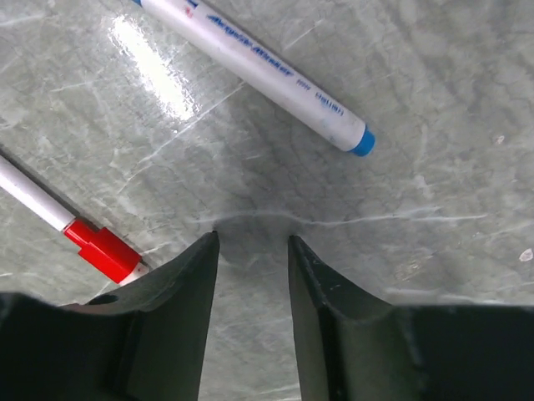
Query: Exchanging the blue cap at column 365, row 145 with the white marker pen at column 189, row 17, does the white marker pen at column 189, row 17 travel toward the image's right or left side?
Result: Right.
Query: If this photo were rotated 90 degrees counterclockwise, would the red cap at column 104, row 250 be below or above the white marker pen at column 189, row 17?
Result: Below.
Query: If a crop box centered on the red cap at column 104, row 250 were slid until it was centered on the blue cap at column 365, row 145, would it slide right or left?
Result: Right.
